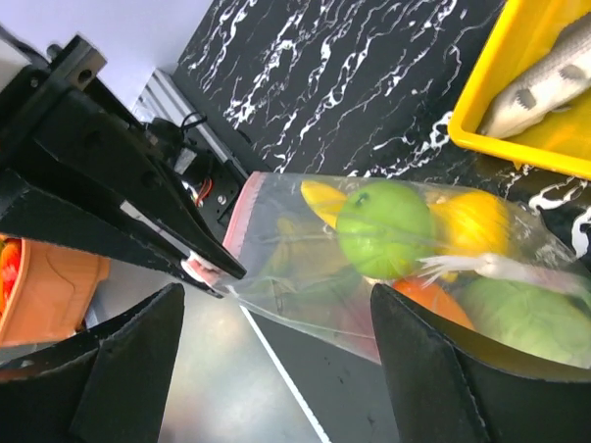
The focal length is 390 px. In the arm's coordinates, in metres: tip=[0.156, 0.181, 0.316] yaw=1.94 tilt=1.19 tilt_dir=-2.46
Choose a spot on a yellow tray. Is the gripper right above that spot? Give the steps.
Yellow tray: pixel (557, 144)
Spot straight below the gripper: (459, 308)
Gap right in the image ≈ 0.102 m
Gap up in the image ≈ 0.147 m
Image right, in the arm's axes = (cos(yaw), sin(yaw)) = (cos(1.94), sin(1.94)) = (-0.361, 0.933)
Image up, in the arm's axes = (-sin(yaw), cos(yaw)) = (-0.933, -0.361)
Move = gap right × image right + gap up × image up = 0.102 × (-0.361, 0.933) + 0.147 × (-0.933, -0.361) = (-0.174, 0.042) m
Target = tip + move = (0.156, 0.181) + (-0.174, 0.042) = (-0.018, 0.223) m
Length of the move = √((-0.174)² + 0.042²) = 0.179 m
Lined up (within 0.02 m)? 0.179 ≥ 0.02, so no
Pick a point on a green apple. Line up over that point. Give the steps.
Green apple: pixel (387, 230)
Spot straight below the gripper: (459, 308)
Gap right in the image ≈ -0.016 m
Gap up in the image ≈ 0.056 m
Image right, in the arm's axes = (cos(yaw), sin(yaw)) = (cos(1.94), sin(1.94)) = (-0.361, 0.933)
Image up, in the arm's axes = (-sin(yaw), cos(yaw)) = (-0.933, -0.361)
Move = gap right × image right + gap up × image up = -0.016 × (-0.361, 0.933) + 0.056 × (-0.933, -0.361) = (-0.046, -0.035) m
Target = tip + move = (0.156, 0.181) + (-0.046, -0.035) = (0.110, 0.146) m
Length of the move = √((-0.046)² + (-0.035)²) = 0.058 m
Lined up before the move (within 0.02 m)? 0.058 ≥ 0.02, so no
